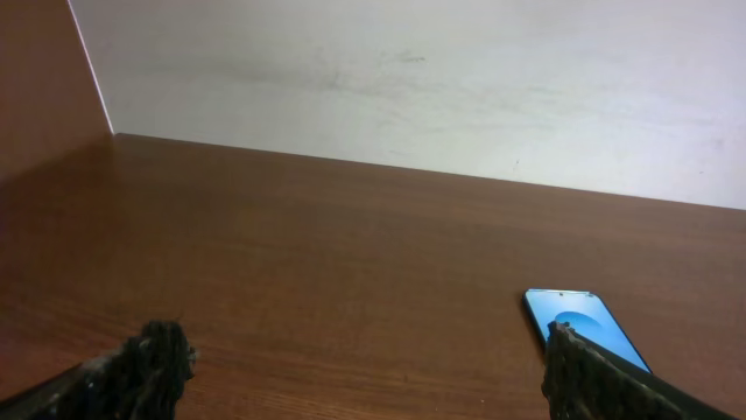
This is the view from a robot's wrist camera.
### how far is the phone at (571, 307) away from the gripper tips
A) 705 mm
B) 323 mm
C) 1041 mm
D) 477 mm
B

